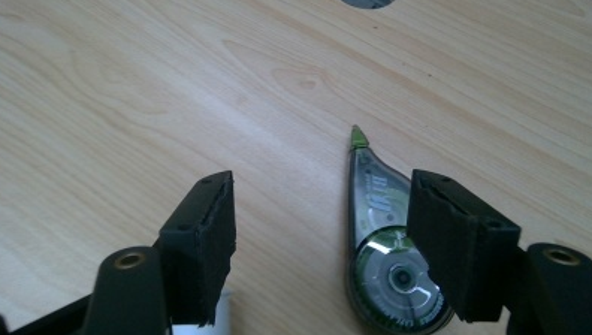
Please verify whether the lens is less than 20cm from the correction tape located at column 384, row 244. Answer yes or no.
yes
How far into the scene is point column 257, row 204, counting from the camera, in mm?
166mm from the camera.
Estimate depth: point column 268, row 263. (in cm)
16cm.
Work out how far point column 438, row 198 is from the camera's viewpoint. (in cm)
Roughly 8cm.
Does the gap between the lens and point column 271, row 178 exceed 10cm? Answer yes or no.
yes
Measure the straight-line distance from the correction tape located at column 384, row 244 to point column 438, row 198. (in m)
Approximately 0.07m.
